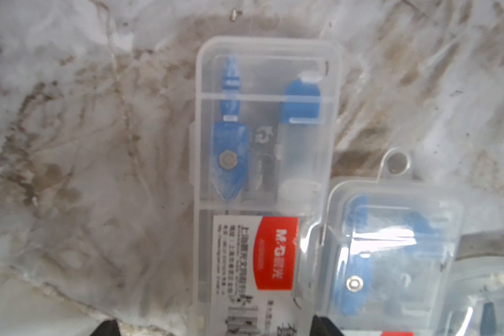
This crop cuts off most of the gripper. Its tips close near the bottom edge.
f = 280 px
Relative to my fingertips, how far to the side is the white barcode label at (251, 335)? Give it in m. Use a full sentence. Compared with the fingertips, the white barcode label at (251, 335) sits off to the side by 0.012 m right.
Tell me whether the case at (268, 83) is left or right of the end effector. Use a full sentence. To center on the case at (268, 83), the arm must translate right.
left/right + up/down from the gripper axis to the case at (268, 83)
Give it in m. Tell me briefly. Move 0.017 m right and 0.071 m up.
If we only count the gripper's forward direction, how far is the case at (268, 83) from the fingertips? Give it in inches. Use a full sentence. Depth-wise, along the approach, the case at (268, 83) lies in front of the fingers by 1.4 in.
